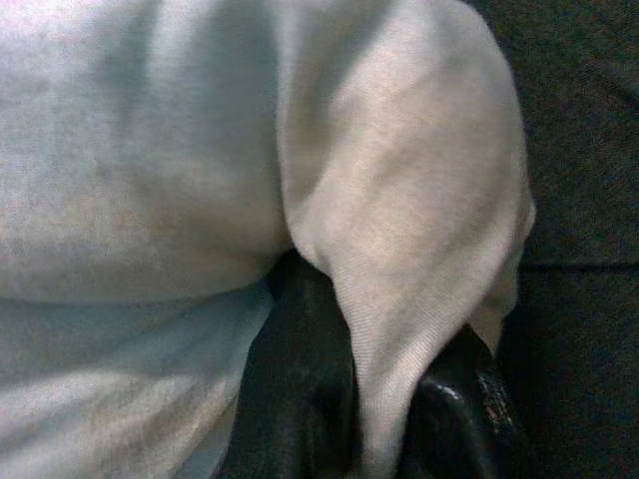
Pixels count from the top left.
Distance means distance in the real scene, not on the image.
Between the point at (371, 465) and the point at (145, 312), the distance is 5 cm.
Relative to the camera, the point at (6, 154) sits at a depth of 6 cm.
Looking through the camera, the point at (228, 287) is about 8 cm away.
Looking through the camera, the point at (371, 465) is about 6 cm away.
From the lens, the point at (55, 445) is about 7 cm away.
Taking depth into account, the point at (228, 287) and the point at (6, 154) are 4 cm apart.
The scene depth at the point at (145, 312) is 7 cm.
